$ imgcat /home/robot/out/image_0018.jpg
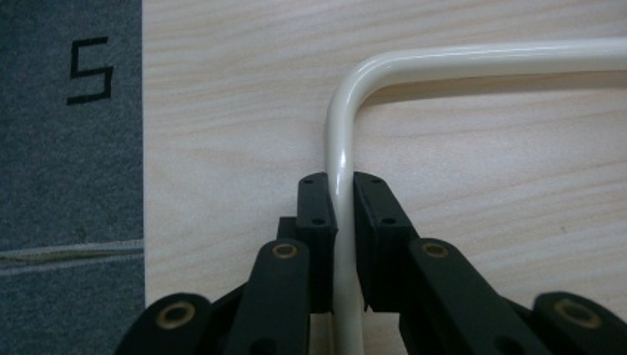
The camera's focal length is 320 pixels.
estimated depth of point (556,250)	11 cm.
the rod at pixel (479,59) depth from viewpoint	10 cm.
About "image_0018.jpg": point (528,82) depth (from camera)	12 cm.
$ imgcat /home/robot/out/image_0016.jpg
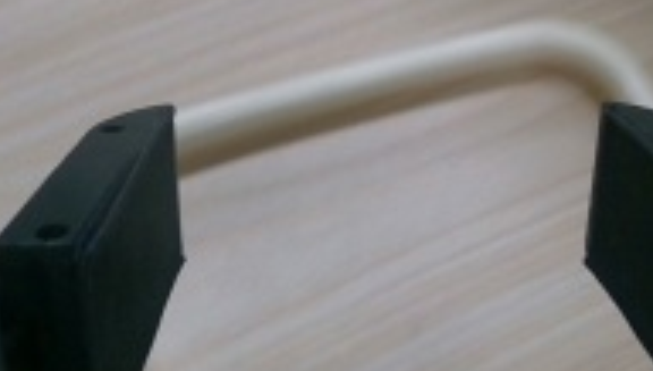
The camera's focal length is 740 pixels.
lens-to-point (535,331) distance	19 cm.
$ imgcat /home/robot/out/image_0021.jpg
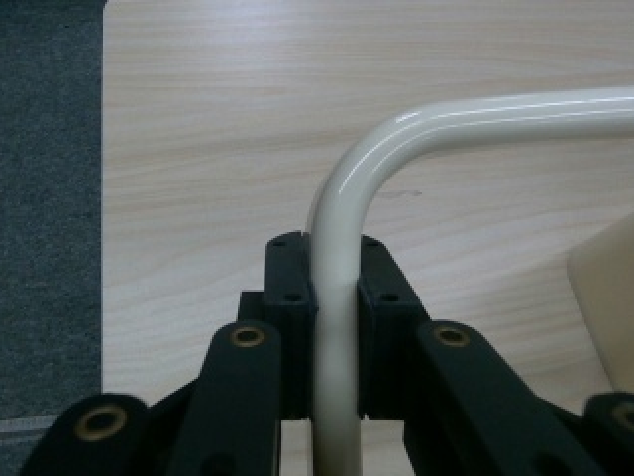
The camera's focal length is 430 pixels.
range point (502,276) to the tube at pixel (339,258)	22 cm.
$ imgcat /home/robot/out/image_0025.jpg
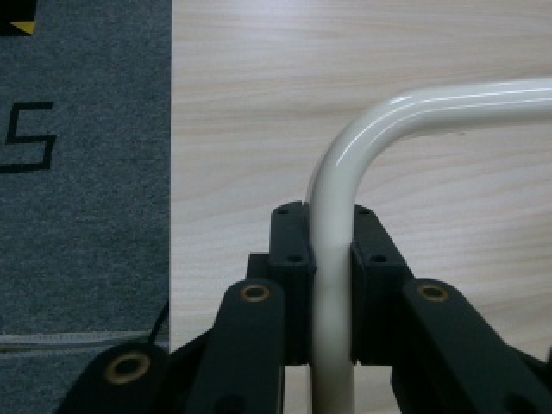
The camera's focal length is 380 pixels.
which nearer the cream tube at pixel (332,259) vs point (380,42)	The cream tube at pixel (332,259).
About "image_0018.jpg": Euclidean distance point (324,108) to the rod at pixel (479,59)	5 cm.
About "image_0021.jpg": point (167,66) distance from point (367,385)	30 cm.
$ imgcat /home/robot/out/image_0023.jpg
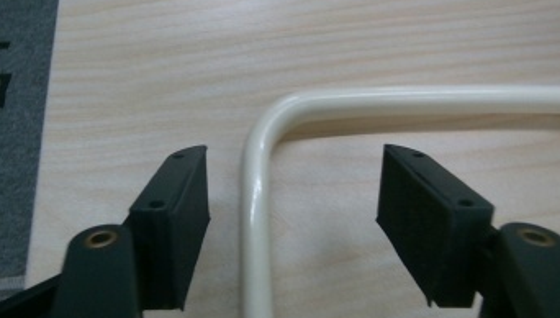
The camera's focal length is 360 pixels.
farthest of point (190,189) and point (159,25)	Point (159,25).
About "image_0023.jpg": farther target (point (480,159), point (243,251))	Point (480,159).
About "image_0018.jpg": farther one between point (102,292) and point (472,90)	Point (102,292).
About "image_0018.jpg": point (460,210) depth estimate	11 cm.
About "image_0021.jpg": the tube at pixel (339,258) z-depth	9 cm.
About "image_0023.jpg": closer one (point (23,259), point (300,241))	Point (300,241).
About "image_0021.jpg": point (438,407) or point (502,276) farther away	Point (502,276).
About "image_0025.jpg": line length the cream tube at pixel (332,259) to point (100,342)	84 cm.
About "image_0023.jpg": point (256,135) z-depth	13 cm.
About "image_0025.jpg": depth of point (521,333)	22 cm.
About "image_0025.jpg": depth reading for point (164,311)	81 cm.
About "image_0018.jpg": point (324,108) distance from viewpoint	12 cm.
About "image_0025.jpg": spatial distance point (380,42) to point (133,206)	74 cm.
